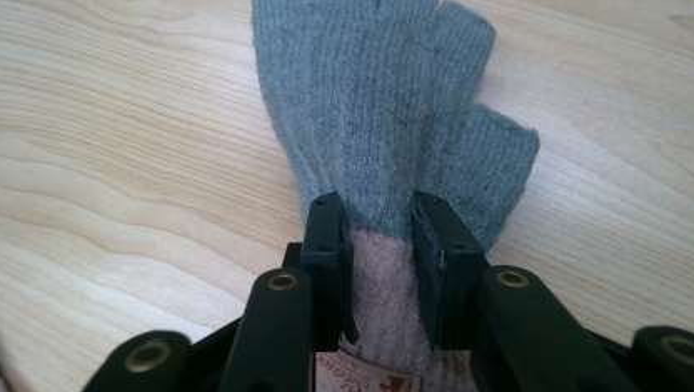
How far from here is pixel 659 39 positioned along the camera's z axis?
5.94 inches

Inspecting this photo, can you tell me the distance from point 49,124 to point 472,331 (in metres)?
0.230

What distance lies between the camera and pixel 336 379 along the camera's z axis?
8.7cm

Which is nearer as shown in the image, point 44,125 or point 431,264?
point 431,264

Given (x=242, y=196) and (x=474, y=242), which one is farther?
(x=242, y=196)

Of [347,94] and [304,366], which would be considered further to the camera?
[347,94]

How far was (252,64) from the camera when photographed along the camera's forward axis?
0.588ft

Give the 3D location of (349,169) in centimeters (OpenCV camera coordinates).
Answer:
(0.1, -0.8, 10.3)

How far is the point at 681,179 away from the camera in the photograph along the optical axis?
13.9 cm

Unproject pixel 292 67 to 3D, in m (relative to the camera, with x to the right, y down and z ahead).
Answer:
(-0.019, -0.044, 0.124)

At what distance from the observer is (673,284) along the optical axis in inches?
5.22

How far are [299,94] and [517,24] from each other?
0.110 m

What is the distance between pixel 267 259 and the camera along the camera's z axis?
158 mm

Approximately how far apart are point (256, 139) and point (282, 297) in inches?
4.68

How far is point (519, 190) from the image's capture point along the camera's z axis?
0.427 ft

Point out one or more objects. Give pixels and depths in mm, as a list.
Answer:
- grey knitted fingerless glove (386,122): 107 mm

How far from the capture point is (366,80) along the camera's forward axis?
114 millimetres
